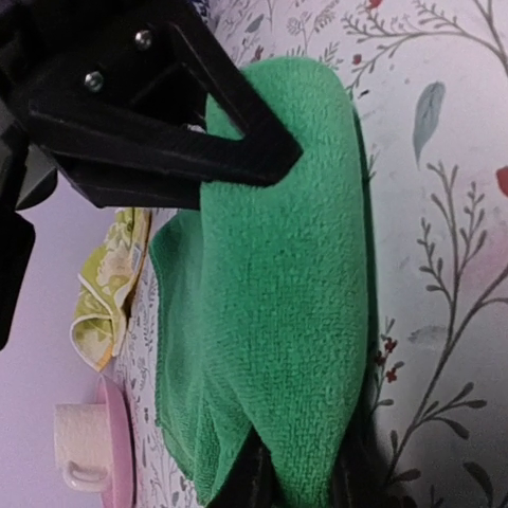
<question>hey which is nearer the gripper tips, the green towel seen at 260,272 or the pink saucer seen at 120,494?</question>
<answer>My pick is the green towel.</answer>
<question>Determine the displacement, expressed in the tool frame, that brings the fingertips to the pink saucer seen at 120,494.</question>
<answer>Go 7.5 inches to the left, 10.5 inches down and 3.2 inches forward.</answer>
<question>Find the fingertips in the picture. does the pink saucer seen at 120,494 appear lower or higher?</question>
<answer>The pink saucer seen at 120,494 is lower in the picture.</answer>
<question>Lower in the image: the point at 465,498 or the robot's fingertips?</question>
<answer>In the image, the point at 465,498 appears lower than the robot's fingertips.</answer>
